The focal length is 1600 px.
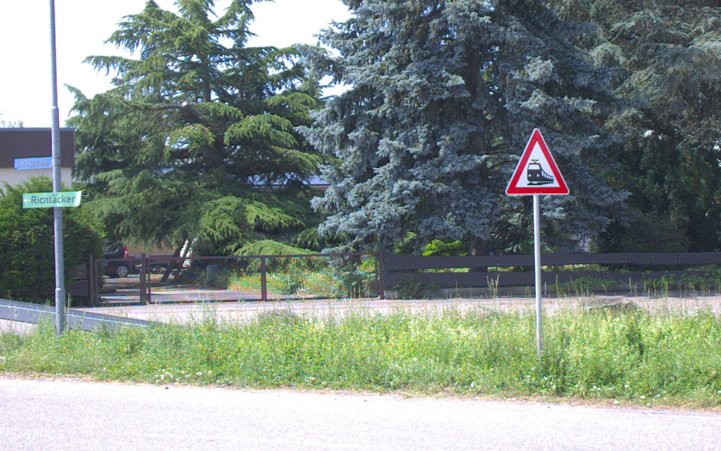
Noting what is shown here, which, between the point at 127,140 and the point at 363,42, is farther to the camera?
the point at 127,140

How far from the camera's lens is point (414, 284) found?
35509 millimetres

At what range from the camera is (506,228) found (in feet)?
116

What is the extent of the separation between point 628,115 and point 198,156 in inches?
953

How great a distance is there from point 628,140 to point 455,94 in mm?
4359

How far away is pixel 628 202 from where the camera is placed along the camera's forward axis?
3723 cm

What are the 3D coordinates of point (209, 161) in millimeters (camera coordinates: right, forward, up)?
(-5612, 59489, 2360)

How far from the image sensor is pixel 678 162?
4136 centimetres

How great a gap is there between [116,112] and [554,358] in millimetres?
38433

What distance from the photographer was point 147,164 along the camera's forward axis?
5859 cm

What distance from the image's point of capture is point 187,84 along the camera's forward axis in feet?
196

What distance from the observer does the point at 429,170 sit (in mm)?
35133

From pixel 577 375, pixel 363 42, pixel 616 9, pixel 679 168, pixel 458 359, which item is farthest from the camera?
pixel 616 9

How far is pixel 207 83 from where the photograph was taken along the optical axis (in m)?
56.4

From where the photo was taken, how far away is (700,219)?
133 ft

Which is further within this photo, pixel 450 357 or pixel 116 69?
pixel 116 69

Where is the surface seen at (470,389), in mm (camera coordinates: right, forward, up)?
(1170, 17040, -1736)

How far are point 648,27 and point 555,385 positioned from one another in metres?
25.8

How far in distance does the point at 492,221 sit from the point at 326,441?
22429 millimetres

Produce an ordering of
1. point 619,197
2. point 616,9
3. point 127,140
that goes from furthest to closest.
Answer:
1. point 127,140
2. point 616,9
3. point 619,197

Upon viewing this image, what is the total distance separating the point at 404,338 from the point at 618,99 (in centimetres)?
1921

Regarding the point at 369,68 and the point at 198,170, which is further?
the point at 198,170

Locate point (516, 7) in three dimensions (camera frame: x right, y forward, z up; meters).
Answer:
(3.57, 36.76, 4.96)
